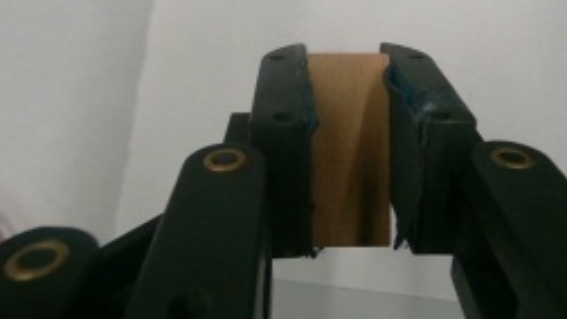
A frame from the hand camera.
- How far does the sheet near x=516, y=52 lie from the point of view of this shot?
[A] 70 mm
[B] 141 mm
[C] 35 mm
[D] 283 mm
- [B] 141 mm
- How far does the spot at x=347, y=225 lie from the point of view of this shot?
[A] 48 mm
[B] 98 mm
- [B] 98 mm
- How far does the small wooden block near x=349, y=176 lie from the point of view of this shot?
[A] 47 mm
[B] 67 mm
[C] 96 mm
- [C] 96 mm
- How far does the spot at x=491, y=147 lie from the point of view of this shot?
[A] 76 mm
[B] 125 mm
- [A] 76 mm
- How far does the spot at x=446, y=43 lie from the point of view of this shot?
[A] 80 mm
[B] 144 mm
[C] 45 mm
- [B] 144 mm
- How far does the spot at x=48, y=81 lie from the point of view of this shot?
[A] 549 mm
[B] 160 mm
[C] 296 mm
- [B] 160 mm
